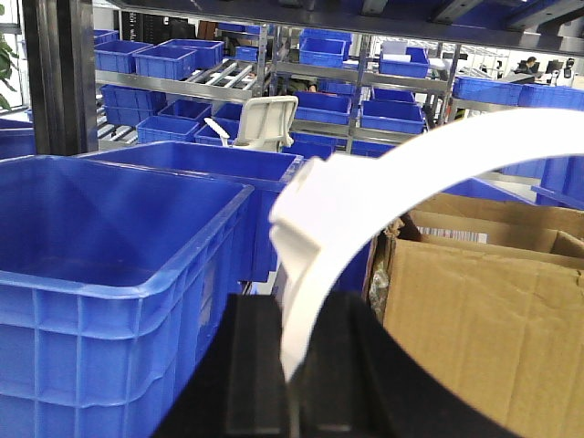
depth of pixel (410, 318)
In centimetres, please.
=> 37.3 centimeters.
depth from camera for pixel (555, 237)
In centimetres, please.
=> 60.9 centimeters.
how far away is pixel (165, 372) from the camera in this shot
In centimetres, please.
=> 33.5 centimeters.
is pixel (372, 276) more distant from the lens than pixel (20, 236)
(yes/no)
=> No.
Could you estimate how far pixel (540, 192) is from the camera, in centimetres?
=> 103.1 centimeters.
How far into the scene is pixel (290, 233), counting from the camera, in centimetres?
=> 10.0 centimeters.
